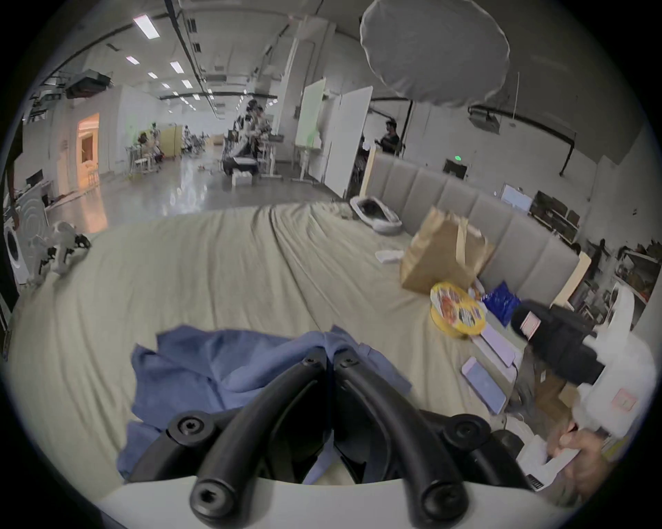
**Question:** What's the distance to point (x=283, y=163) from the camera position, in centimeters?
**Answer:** It's 474.4 cm away.

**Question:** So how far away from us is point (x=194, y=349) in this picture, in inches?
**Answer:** About 10.8 in.

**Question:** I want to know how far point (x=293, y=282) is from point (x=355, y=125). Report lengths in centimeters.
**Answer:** Around 277.0 cm.

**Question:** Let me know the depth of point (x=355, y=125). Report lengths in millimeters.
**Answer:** That's 2313 mm.

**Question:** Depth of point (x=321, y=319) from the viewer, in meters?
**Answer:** The depth is 0.412 m.

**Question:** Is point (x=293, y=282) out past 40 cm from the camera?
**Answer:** yep

